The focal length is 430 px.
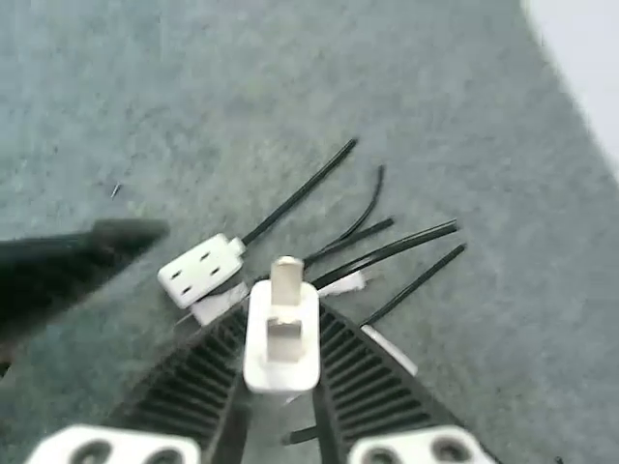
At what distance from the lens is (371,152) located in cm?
35.0

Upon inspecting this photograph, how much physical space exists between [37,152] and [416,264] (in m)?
0.279

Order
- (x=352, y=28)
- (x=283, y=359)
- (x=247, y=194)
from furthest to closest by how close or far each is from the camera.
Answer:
(x=352, y=28) → (x=247, y=194) → (x=283, y=359)

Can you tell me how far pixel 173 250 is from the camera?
300 mm

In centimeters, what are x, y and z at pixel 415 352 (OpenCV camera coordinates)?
(7.3, 9.0, 33.0)

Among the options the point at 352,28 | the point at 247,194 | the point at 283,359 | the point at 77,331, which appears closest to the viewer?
the point at 283,359

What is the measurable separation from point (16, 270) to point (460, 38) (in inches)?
16.01

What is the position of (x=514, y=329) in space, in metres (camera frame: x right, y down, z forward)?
(0.157, 0.078, 0.353)

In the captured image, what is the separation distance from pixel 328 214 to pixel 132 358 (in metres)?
0.166

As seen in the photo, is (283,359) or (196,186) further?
(196,186)

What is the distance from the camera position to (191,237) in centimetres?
30.4

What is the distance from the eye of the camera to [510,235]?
367mm

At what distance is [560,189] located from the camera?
38.8 cm

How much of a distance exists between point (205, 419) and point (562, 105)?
433mm

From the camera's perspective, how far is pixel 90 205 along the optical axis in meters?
0.291

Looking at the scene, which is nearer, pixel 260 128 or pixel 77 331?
pixel 77 331

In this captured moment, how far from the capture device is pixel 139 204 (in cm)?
29.9

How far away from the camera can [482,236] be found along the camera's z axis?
0.361 metres

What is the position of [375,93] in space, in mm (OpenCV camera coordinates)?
(47, -115, 361)

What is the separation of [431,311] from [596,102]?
0.250m

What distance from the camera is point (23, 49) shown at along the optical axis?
0.980 ft

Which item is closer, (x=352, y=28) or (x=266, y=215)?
(x=266, y=215)

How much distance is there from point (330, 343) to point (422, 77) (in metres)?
0.320
